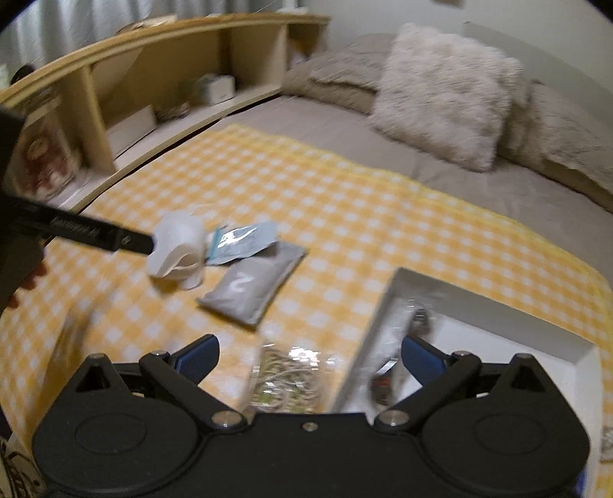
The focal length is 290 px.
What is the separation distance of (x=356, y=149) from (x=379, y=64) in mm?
350

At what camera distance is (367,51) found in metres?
0.702

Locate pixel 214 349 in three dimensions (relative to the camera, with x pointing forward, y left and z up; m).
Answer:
(0.125, 0.046, -0.040)

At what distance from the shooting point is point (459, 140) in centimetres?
56.6

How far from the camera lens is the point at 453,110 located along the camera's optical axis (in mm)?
547

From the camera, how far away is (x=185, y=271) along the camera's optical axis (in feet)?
1.061

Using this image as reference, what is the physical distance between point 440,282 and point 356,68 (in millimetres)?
738

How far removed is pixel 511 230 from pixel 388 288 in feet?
1.086

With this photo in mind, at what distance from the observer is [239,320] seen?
30.3 centimetres

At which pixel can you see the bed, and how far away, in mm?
(498, 192), 528 mm

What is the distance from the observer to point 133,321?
291 millimetres

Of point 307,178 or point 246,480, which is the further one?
point 307,178

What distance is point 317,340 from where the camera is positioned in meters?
0.305

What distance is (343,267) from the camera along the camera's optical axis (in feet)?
1.252

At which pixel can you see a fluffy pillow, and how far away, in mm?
[446,90], 539 mm

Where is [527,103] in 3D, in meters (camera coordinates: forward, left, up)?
(0.612, -0.702, 0.528)

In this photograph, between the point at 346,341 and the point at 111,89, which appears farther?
the point at 111,89

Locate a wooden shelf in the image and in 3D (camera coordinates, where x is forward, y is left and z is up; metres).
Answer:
(153, 69), at (0.607, 0.474, 0.589)

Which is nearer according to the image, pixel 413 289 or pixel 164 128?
pixel 413 289

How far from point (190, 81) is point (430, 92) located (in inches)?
28.03
